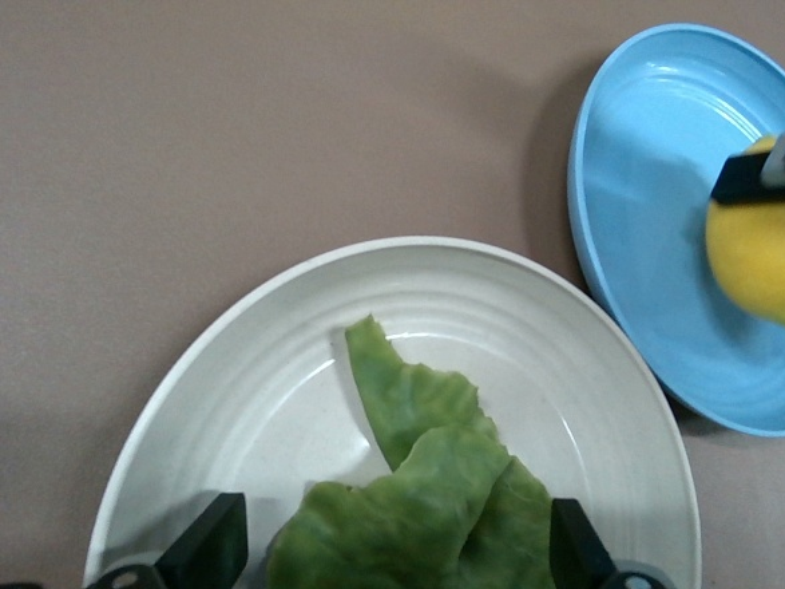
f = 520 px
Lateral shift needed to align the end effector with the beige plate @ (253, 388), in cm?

left: 4.4

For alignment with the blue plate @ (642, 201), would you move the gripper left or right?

right

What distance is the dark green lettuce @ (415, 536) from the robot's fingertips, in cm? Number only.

1.2

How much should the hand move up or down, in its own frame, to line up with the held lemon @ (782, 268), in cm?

up: 8.2

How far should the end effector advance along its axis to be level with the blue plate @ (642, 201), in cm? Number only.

9.1

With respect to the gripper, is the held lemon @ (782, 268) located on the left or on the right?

right

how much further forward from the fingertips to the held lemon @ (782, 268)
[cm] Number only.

4.6

